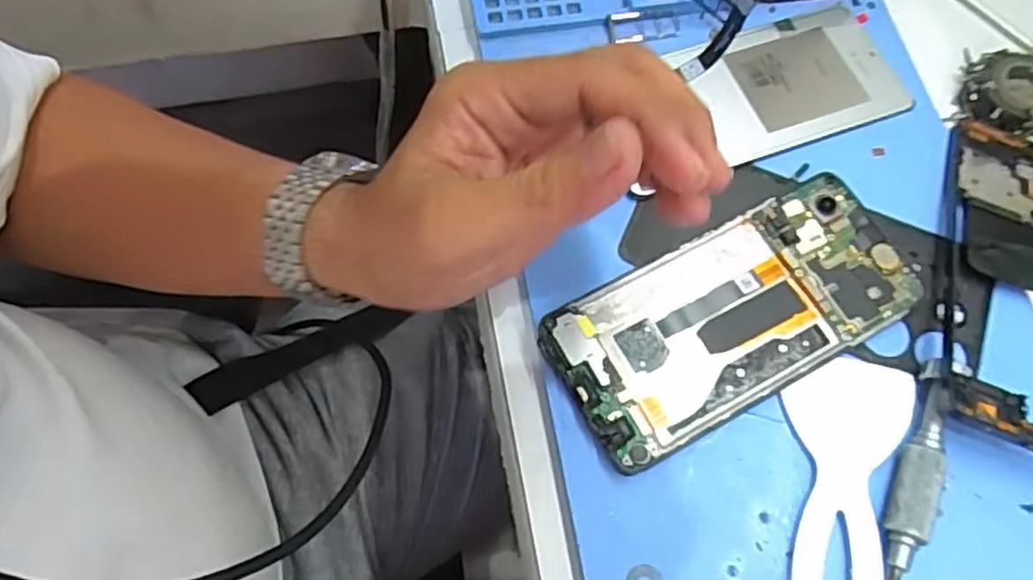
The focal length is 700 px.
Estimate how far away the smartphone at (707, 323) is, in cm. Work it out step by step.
Edges: (576, 405), (882, 226)
True span across the view ≈ 15.2 cm
Span in the image = √((882 − 576)² + (405 − 226)²) = 355 px
Distance from the camera = focal length × true span / span in the image = 700 × 15.2 / 355 = 30.0 cm
